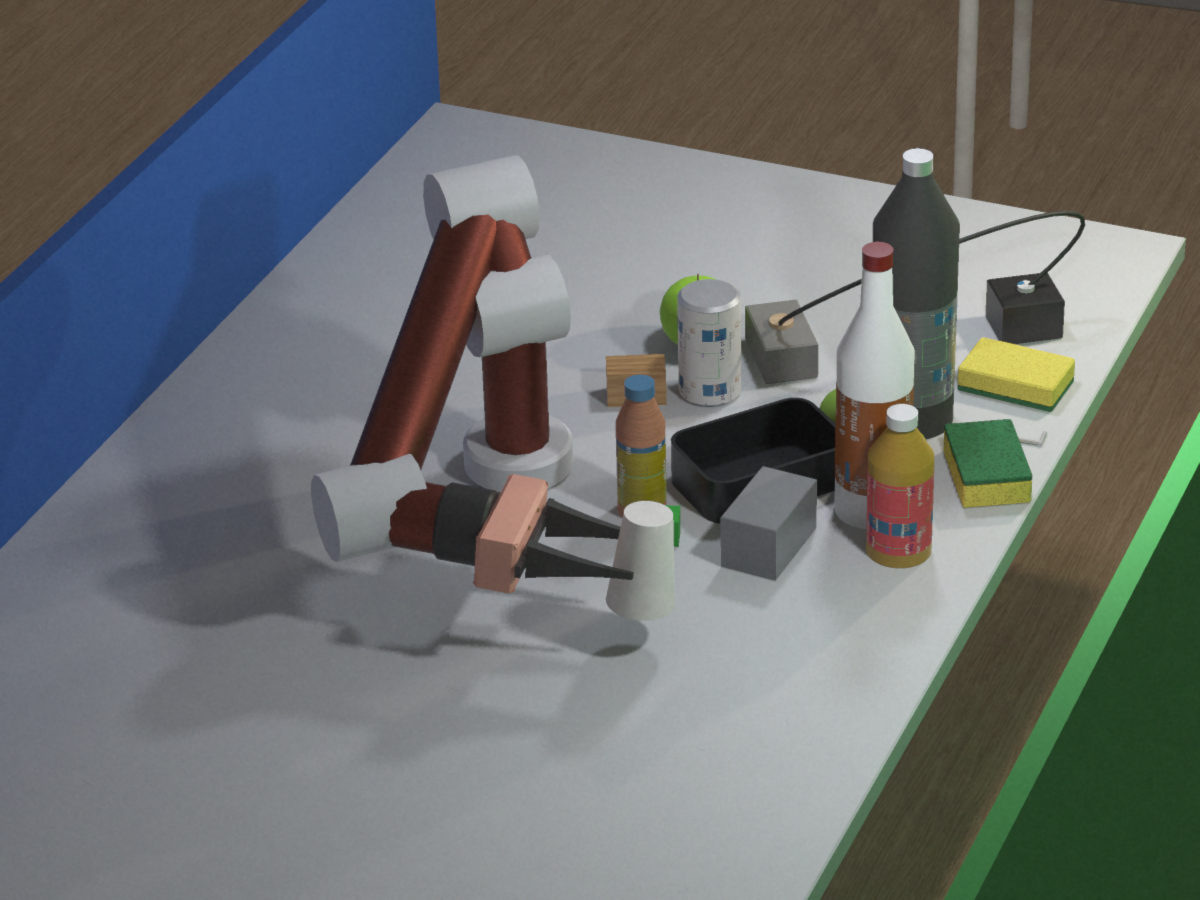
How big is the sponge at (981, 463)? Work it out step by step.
Real size: about 7.8 cm
Edges: (949, 466), (1026, 459)
Size in the image = sqrt((1026 - 949)^2 + (466 - 459)^2) = 77 px
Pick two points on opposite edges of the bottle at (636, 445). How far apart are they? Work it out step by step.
Real size: about 4.9 cm
Edges: (616, 446), (665, 445)
Size in the image = sqrt((665 - 616)^2 + (446 - 445)^2) = 49 px
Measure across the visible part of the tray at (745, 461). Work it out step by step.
Real size: about 17.6 cm
Edges: (672, 483), (834, 437)
Size in the image = sqrt((834 - 672)^2 + (483 - 437)^2) = 168 px
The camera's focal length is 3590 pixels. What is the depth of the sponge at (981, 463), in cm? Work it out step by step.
Distance = focal length * real size / size in the image = 3590 * 7.8 / 77 = 363.7 cm
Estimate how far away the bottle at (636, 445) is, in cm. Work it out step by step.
Distance = focal length * real size / size in the image = 3590 * 4.9 / 49 = 359.0 cm
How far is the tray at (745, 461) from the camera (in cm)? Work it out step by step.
Distance = focal length * real size / size in the image = 3590 * 17.6 / 168 = 376.1 cm
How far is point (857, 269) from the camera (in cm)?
401.1
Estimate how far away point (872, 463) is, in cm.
348.0
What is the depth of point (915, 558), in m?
3.524
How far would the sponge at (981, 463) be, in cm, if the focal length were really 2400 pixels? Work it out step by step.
Distance = focal length * real size / size in the image = 2400 * 7.8 / 77 = 243.1 cm
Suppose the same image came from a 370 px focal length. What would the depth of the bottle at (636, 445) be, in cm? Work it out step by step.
Distance = focal length * real size / size in the image = 370 * 4.9 / 49 = 37.0 cm
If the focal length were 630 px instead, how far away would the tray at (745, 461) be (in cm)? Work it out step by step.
Distance = focal length * real size / size in the image = 630 * 17.6 / 168 = 66.0 cm
